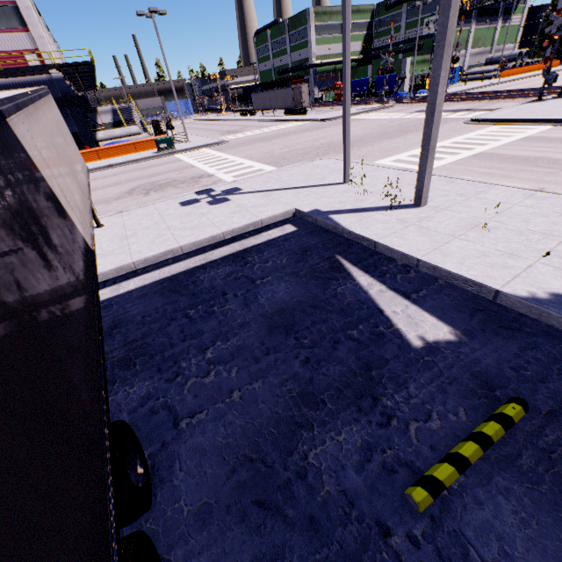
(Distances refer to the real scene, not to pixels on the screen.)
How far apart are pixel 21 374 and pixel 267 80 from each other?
285 ft

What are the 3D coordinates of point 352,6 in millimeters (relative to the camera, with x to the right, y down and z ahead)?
(13976, -53589, 54875)

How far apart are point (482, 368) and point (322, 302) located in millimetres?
2983

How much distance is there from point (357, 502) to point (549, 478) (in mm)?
2290

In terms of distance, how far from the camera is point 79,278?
4.26m

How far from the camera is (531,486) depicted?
3.28m

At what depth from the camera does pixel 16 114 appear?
464 centimetres

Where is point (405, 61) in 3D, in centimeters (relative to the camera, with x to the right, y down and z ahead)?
(2111, -3723, 4775)

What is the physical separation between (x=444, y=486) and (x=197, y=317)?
4976 millimetres

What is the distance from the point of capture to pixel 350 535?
310 cm

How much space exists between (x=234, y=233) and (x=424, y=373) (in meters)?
6.09

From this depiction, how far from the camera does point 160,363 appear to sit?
206 inches

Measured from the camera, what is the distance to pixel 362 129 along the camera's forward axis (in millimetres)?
22625

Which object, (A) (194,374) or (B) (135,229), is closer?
(A) (194,374)

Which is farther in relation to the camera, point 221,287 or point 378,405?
point 221,287

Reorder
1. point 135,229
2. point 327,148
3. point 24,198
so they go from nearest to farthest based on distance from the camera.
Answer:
point 24,198, point 135,229, point 327,148

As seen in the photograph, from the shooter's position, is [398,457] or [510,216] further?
[510,216]

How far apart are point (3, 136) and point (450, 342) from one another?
7342 mm

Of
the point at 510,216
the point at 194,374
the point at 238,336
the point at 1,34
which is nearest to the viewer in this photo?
the point at 194,374

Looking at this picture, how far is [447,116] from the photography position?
22.5 meters

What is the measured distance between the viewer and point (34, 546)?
152cm

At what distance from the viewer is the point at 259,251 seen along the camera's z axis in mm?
8078

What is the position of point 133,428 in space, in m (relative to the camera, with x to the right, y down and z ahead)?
(-2.25, 2.25, 4.30)
